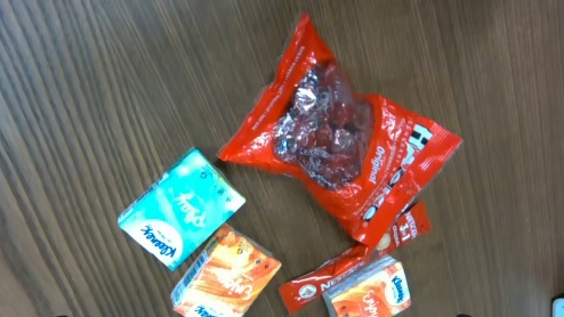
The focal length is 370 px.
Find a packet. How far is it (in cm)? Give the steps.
Location: (224, 281)
Edge pixels: (195, 262), (252, 304)
Span in the image = sqrt((252 - 195)**2 + (304 - 262)**2) = 71 px
Physical span ~ 5.5 cm
Depth = focal length * physical span / span in the image = 370 * 5.5 / 71 = 28.7 cm
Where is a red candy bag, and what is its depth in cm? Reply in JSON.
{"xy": [328, 136], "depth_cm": 26.3}
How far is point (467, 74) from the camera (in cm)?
32.8
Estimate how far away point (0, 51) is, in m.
0.223
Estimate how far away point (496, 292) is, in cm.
41.1
